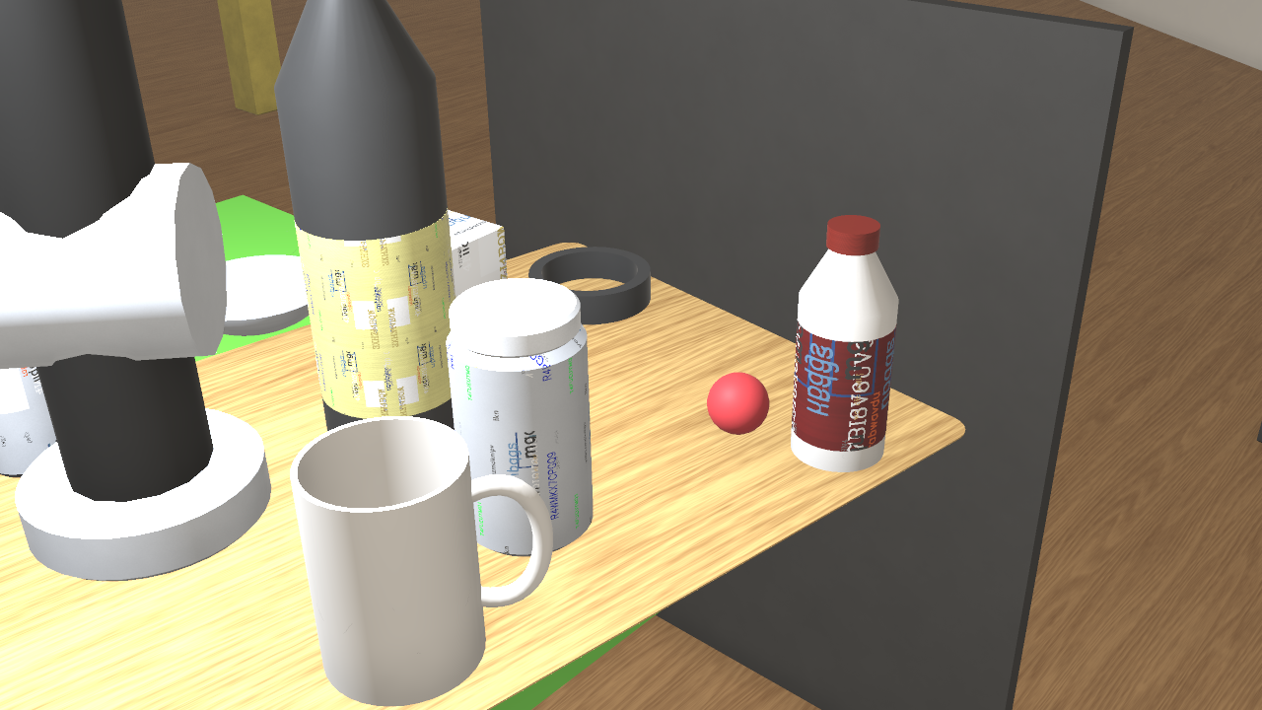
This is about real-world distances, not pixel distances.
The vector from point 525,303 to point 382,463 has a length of 111 millimetres.
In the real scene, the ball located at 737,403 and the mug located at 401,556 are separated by 284 millimetres, point to point.
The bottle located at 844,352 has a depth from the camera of 698 millimetres.
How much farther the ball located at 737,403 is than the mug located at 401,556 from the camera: 223 millimetres.
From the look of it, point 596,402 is 815 millimetres from the camera.
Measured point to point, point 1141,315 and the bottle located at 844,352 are 1798 millimetres apart.
